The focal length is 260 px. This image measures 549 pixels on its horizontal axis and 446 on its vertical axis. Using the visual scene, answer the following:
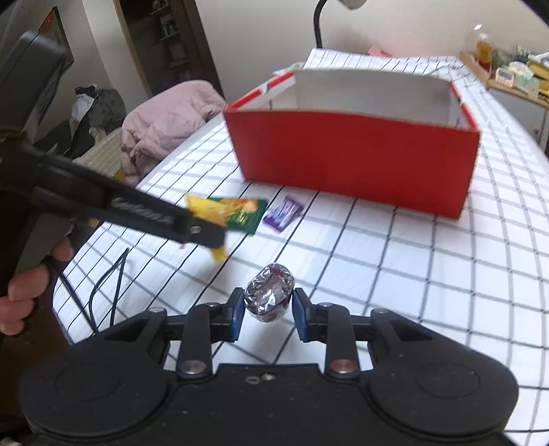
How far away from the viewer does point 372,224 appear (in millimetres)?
267

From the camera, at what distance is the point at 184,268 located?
0.917 ft

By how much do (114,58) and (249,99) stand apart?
6.803 ft

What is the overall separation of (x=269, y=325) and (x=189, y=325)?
0.478 feet

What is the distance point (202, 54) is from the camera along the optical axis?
2245 mm

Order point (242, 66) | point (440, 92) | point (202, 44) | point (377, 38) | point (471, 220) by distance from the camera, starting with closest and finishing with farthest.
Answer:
point (471, 220) → point (440, 92) → point (377, 38) → point (242, 66) → point (202, 44)

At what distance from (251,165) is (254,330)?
227 mm

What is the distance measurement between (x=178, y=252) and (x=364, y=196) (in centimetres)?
23.7

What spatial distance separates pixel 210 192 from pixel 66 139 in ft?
8.457

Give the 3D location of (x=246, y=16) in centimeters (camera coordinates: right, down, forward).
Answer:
(-11.5, -108.0, 93.3)

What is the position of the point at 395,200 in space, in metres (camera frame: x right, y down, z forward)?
(0.148, -0.038, 0.275)

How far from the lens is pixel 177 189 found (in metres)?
0.405

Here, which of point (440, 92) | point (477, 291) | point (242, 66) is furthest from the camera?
point (242, 66)

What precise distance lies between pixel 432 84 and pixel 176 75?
3659 millimetres

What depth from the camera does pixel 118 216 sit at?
0.442ft

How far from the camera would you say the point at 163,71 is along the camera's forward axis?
2843 millimetres

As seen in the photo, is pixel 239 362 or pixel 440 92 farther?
pixel 440 92

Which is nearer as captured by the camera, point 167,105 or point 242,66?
point 167,105

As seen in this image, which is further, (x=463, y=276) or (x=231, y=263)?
(x=231, y=263)

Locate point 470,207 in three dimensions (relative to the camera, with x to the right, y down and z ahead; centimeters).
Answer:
(25.3, -3.2, 24.7)

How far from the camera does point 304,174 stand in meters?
0.315

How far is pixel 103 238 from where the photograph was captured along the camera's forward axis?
36.0 cm

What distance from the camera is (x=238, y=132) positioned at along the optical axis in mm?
312
